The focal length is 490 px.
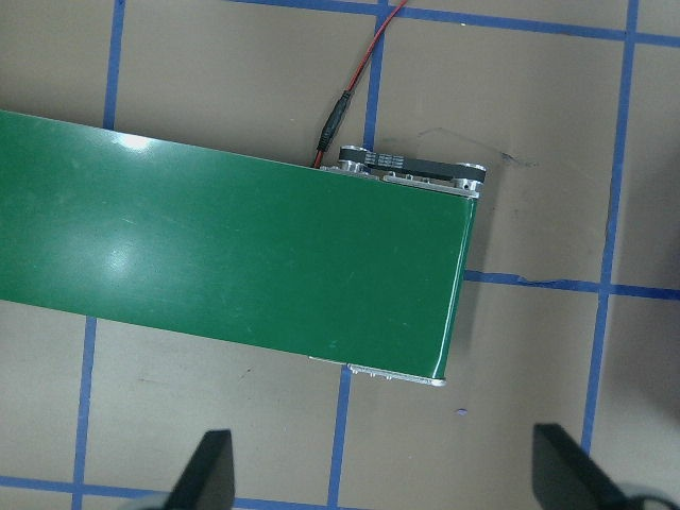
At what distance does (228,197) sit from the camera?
1.291ft

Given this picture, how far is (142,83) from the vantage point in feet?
1.49

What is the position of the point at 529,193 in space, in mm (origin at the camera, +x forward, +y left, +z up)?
(467, -174, 55)

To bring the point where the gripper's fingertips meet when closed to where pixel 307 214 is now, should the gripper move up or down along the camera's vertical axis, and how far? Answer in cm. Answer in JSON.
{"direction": "up", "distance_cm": 9.0}

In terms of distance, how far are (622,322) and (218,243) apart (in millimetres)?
385

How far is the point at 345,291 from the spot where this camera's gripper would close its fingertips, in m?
0.24

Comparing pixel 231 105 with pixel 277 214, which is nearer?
pixel 277 214

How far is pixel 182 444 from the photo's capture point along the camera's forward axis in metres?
0.47

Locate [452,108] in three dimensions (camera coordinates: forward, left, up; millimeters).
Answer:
(462, -100, 135)

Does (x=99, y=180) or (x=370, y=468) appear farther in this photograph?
(x=370, y=468)

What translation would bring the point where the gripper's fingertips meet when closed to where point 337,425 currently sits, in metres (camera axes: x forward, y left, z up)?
(0.312, 0.019, -0.107)

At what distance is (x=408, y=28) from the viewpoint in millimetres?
459

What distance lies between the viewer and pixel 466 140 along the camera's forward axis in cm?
46.4

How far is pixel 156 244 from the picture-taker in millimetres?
394

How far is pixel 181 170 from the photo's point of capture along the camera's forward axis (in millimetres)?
392

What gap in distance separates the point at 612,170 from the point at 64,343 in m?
0.55

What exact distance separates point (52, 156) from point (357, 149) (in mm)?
246

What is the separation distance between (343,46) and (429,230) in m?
0.20

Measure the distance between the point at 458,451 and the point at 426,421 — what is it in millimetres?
43

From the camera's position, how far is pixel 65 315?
462mm

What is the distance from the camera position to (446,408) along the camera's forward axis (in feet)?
1.55

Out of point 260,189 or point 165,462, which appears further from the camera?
point 165,462

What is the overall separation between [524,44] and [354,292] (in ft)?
0.94

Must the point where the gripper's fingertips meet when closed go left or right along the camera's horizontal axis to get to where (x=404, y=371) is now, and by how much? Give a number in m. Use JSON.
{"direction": "right", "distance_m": 0.036}

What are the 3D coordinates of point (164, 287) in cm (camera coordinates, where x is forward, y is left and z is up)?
(39.5, 14.7, -2.9)
